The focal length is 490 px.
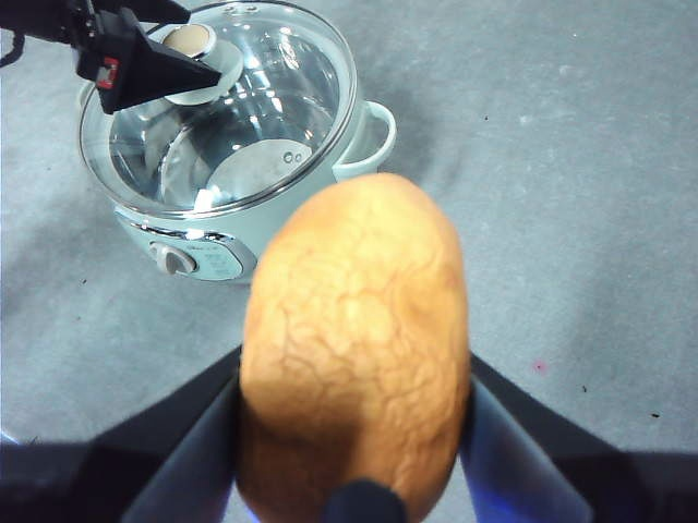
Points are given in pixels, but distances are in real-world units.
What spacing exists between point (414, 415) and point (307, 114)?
0.458m

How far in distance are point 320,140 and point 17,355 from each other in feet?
1.204

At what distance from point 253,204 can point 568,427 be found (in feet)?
1.001

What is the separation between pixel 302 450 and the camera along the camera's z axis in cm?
8.9

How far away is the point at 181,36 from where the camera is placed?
1.204ft

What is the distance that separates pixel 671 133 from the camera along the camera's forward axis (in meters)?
0.492

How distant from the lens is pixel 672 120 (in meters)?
0.499

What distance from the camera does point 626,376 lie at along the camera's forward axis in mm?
396

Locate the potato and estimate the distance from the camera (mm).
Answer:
(358, 348), 88 mm

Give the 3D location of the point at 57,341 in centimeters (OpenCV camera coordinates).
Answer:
(-29.5, 8.0, 48.4)

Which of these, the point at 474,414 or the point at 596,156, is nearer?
the point at 474,414

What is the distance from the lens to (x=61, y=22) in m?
0.324

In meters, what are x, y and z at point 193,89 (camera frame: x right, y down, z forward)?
(-0.122, -0.126, 0.366)

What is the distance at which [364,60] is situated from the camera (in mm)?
603

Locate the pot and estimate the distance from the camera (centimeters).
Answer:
[196,252], 39.7 centimeters

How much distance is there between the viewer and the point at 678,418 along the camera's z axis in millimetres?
376

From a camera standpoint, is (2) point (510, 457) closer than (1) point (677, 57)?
Yes

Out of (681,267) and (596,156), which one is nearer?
(681,267)

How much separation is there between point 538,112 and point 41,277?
556mm
